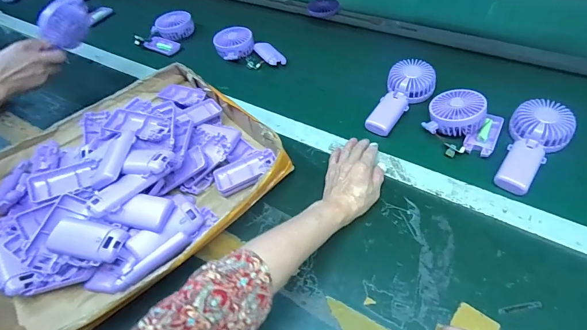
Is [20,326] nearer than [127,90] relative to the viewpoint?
Yes

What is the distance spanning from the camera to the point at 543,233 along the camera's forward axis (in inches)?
16.39

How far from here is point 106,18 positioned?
41.88 inches

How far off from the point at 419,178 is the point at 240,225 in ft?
0.911

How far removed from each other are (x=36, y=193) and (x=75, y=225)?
7.9cm

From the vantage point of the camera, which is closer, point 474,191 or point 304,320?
point 304,320

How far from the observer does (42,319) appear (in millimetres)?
459

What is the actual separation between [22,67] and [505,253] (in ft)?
2.795

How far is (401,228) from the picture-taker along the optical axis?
46.3 cm

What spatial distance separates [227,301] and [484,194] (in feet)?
1.239

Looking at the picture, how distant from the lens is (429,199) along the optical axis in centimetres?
48.3

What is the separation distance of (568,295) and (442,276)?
141 mm

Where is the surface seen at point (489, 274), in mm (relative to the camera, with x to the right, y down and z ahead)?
(244, 135, 406)

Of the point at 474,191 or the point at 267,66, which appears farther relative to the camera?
the point at 267,66

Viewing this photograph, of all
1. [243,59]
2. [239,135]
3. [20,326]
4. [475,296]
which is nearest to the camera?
[475,296]

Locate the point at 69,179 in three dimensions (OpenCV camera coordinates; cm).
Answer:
(-32.3, 2.0, 52.7)

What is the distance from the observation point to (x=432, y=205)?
47.5cm

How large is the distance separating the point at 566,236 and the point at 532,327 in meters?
0.132

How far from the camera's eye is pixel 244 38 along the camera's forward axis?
0.797 metres

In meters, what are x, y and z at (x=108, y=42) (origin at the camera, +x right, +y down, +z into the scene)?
(-0.543, -0.368, 1.039)

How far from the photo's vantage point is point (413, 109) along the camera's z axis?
597 millimetres

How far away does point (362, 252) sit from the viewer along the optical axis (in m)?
0.449

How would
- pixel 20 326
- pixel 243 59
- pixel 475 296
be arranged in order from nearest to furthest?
pixel 475 296 < pixel 20 326 < pixel 243 59
